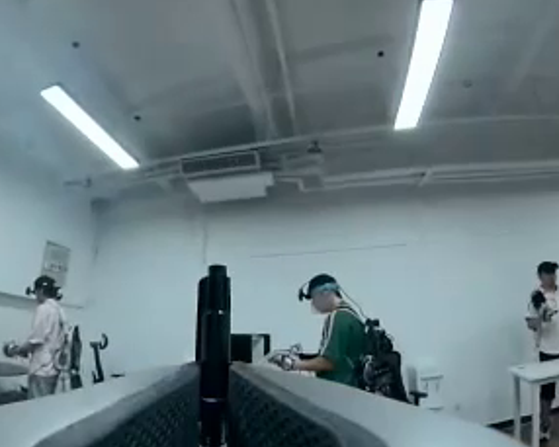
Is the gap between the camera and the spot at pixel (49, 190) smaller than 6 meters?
yes
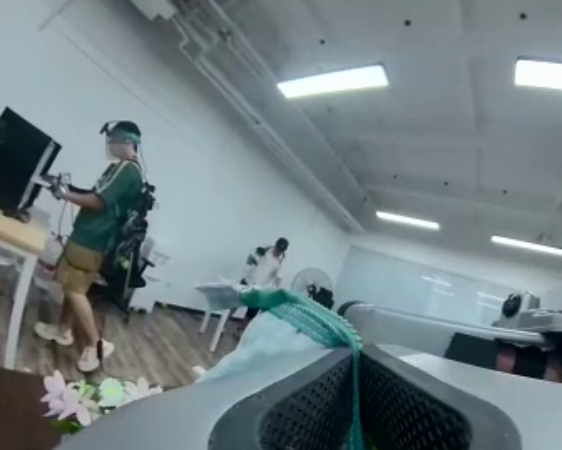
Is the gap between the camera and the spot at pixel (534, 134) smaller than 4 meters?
yes
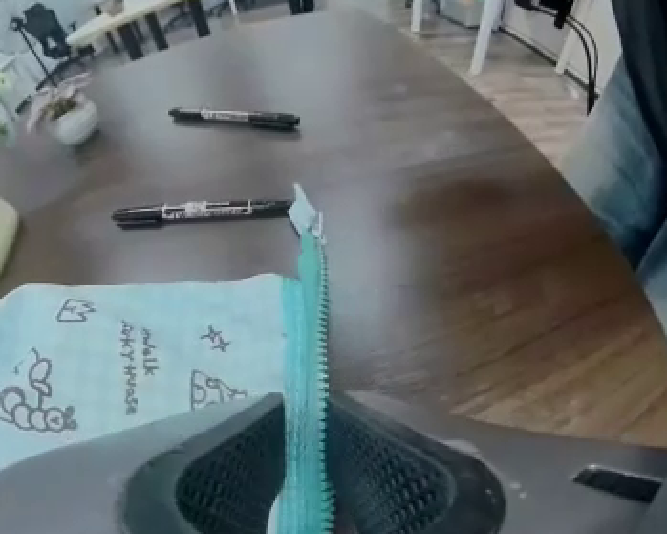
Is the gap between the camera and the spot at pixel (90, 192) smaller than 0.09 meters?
no
